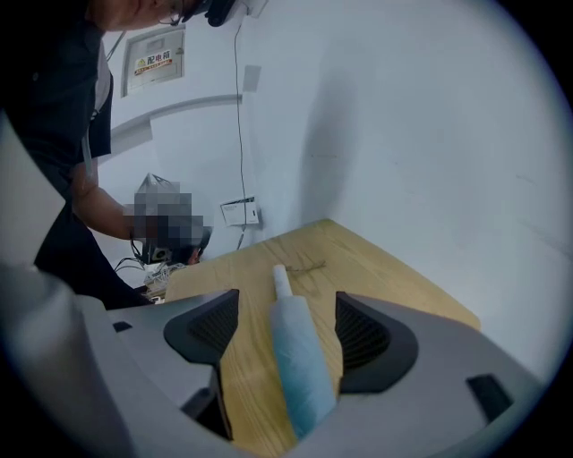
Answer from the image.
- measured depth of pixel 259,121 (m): 0.783
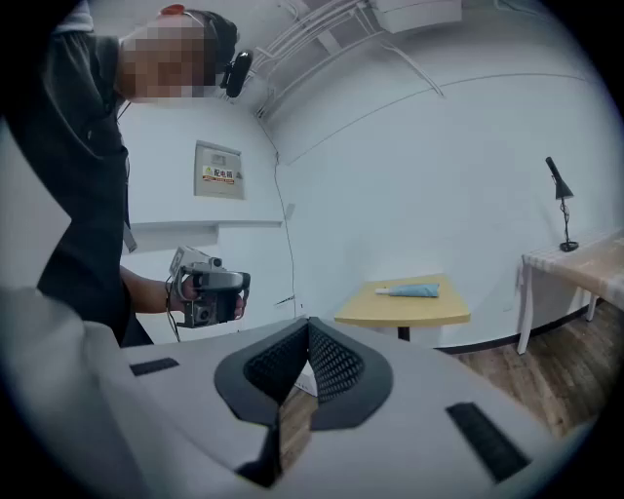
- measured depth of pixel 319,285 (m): 1.489
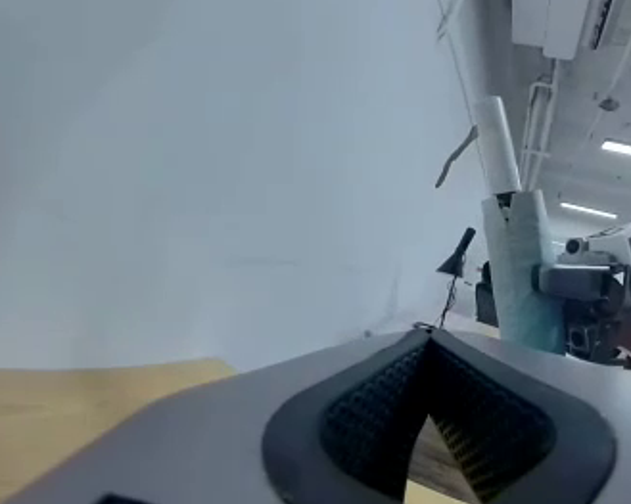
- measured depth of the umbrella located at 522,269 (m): 0.210
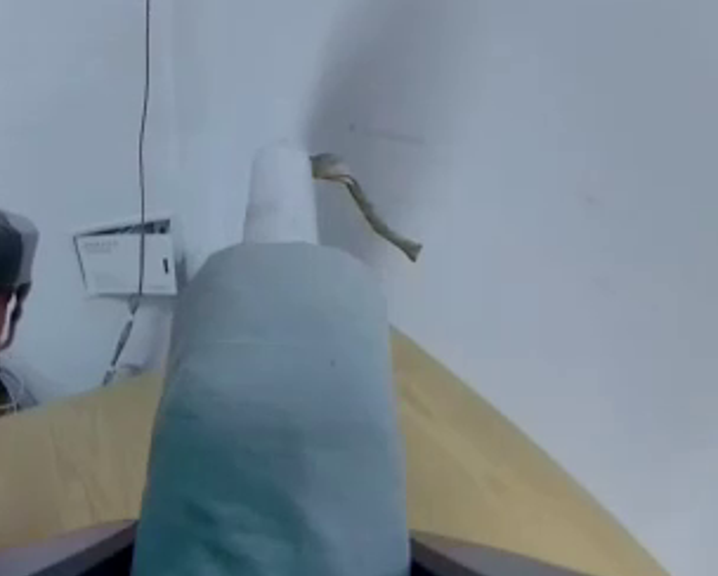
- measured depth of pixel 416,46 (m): 0.399
